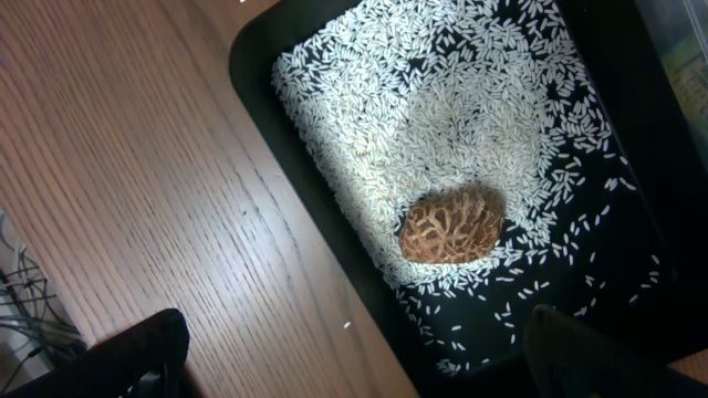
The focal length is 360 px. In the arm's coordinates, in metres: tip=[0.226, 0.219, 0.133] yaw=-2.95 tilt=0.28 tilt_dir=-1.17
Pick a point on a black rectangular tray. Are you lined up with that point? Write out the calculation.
Black rectangular tray: pixel (662, 330)
Going straight down, the gripper lands at: (367, 214)
Gap right in the image ≈ 0.186 m
Gap up in the image ≈ -0.068 m
Image right, in the arm's axes = (cos(yaw), sin(yaw)) = (cos(-2.95), sin(-2.95)) = (-0.982, -0.190)
Image up, in the arm's axes = (-sin(yaw), cos(yaw)) = (0.190, -0.982)
Move = gap right × image right + gap up × image up = 0.186 × (-0.982, -0.190) + (-0.068) × (0.190, -0.982) = (-0.196, 0.031) m
Target = tip + move = (0.226, 0.219) + (-0.196, 0.031) = (0.030, 0.250) m
Distance to move = √((-0.196)² + 0.031²) = 0.198 m
Lined up (within 0.02 m)? 0.198 ≥ 0.02, so no
